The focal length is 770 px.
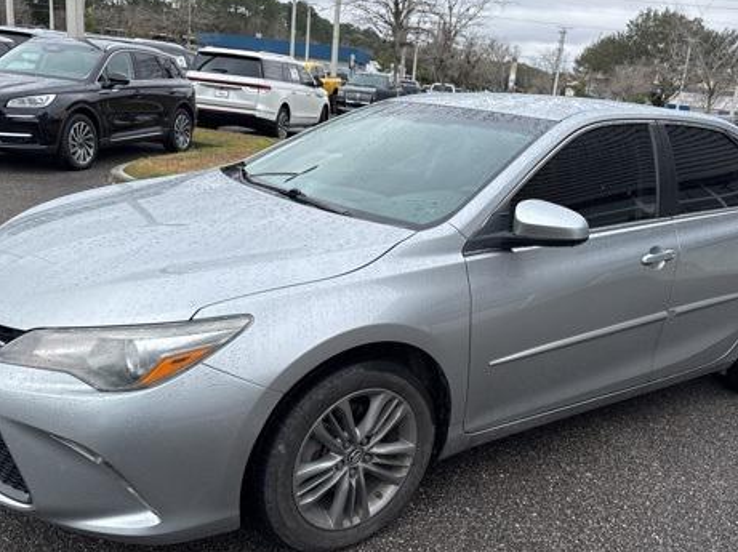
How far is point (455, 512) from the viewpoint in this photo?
2.99m

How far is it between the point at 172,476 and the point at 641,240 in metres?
2.20

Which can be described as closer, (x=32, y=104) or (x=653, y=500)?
(x=653, y=500)

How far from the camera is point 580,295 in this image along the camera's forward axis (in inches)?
122

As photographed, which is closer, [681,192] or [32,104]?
[681,192]

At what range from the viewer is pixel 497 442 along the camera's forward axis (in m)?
3.61

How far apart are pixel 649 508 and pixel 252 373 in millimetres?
1862

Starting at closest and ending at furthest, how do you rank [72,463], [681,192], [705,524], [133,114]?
[72,463] → [705,524] → [681,192] → [133,114]

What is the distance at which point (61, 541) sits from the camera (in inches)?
104

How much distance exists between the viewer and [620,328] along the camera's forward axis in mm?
3304

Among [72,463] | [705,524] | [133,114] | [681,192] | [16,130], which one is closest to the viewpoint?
[72,463]

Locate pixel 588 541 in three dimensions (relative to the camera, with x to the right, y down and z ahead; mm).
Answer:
(834, 1010, 2852)

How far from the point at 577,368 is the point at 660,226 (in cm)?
79

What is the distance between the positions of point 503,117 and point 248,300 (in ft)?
5.53

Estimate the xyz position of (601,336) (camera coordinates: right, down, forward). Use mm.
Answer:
(991, 259, 3236)

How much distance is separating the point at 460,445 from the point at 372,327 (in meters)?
0.77

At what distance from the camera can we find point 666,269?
135 inches

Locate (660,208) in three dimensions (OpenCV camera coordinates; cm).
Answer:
(133, -31, 348)

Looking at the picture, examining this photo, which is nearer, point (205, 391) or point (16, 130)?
point (205, 391)

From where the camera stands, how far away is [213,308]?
230 centimetres

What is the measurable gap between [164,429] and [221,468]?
0.23 m

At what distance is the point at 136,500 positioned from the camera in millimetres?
2246

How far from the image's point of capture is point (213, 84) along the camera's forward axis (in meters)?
15.5
